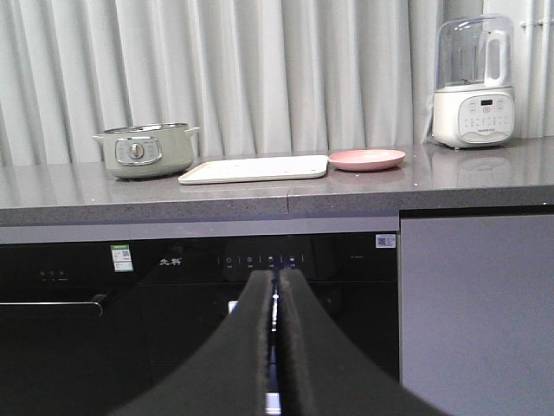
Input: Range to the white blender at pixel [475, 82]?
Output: 1.265 metres, roughly.
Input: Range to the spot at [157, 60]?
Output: 1.527 metres, roughly.
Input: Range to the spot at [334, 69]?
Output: 1.449 metres, roughly.
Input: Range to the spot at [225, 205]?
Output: 0.917 metres, roughly.
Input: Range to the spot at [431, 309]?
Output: 0.927 metres, roughly.
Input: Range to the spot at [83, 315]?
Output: 1.025 metres, roughly.
